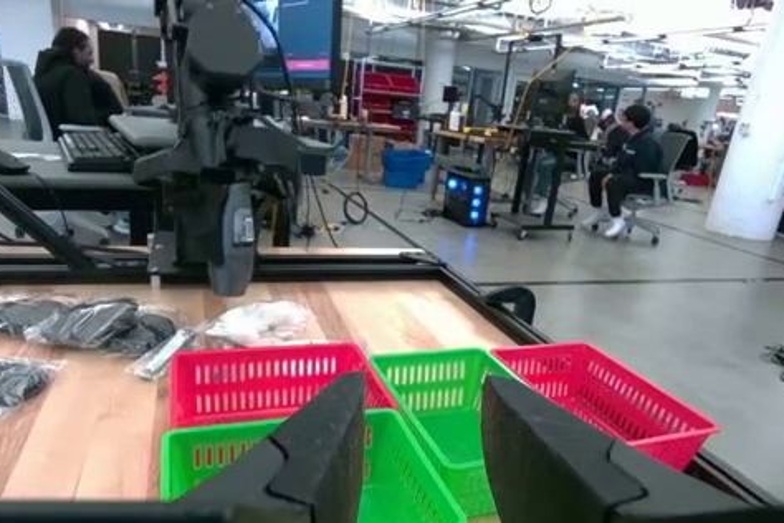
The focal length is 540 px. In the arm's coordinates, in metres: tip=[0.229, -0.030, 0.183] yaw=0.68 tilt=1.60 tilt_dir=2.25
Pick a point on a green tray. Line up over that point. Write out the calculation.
Green tray: at (411, 518)
Spot straight below the gripper: below the image
Error right in the image ~ 0.032 m
Error up in the image ~ 0.177 m
Image right, in the arm's axes = (cos(yaw), sin(yaw)) = (cos(0.68), sin(0.68)) = (0.778, 0.629)
Image up, in the arm's axes = (-sin(yaw), cos(yaw)) = (-0.629, 0.778)
Move = error right * image right + error up * image up = 0.032 * (0.778, 0.629) + 0.177 * (-0.629, 0.778) = (-0.086, 0.158) m
Goal = tip + move = (0.229, -0.030) + (-0.086, 0.158) = (0.143, 0.128) m
Distance to move = sqrt((-0.086)**2 + 0.158**2) = 0.180 m
Lined up before the move (within 0.02 m)? 0.180 >= 0.02, so no
